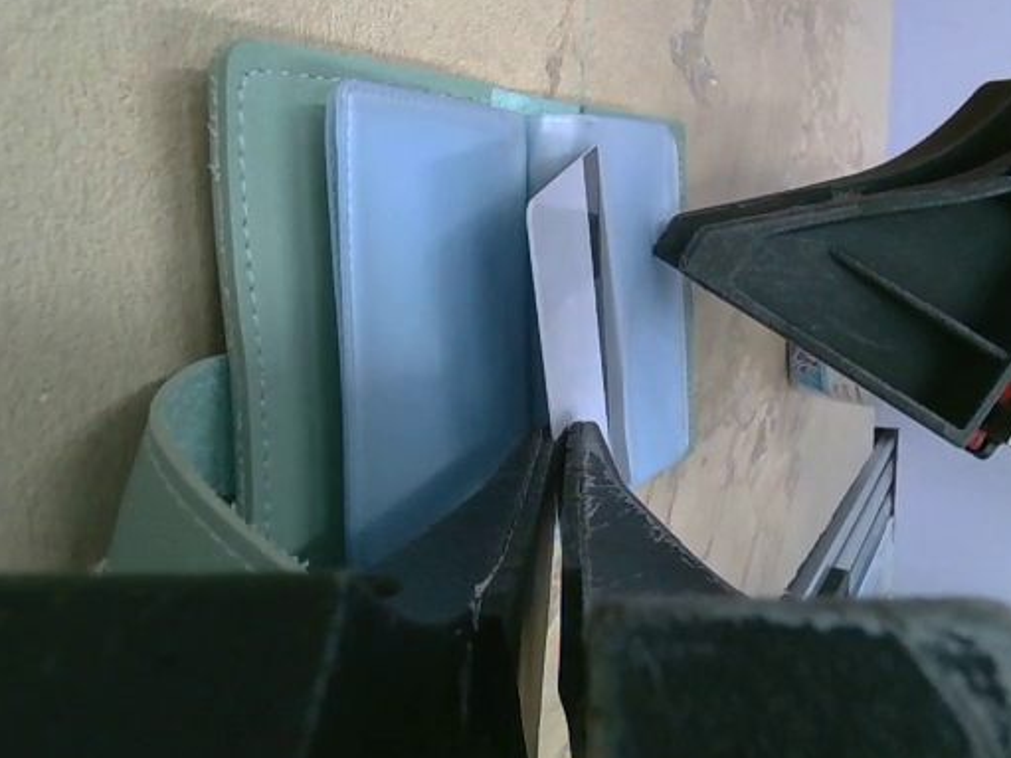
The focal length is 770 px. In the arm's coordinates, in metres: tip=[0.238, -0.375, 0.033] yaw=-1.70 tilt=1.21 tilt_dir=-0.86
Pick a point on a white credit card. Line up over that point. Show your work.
White credit card: pixel (564, 238)
Going straight down, the gripper lands at: (467, 426)
Error right in the image: about 0.002 m
Error up in the image: about 0.039 m
Image right, in the arm's axes = (cos(yaw), sin(yaw)) = (cos(-1.70), sin(-1.70)) = (-0.129, -0.992)
Image up, in the arm's axes = (-sin(yaw), cos(yaw)) = (0.992, -0.129)
Move = error right * image right + error up * image up = 0.002 * (-0.129, -0.992) + 0.039 * (0.992, -0.129) = (0.038, -0.007) m
Goal = tip + move = (0.238, -0.375) + (0.038, -0.007) = (0.276, -0.382) m
Length of the move = sqrt(0.038^2 + (-0.007)^2) = 0.039 m
Lined up before the move (within 0.02 m)? 0.039 >= 0.02, so no
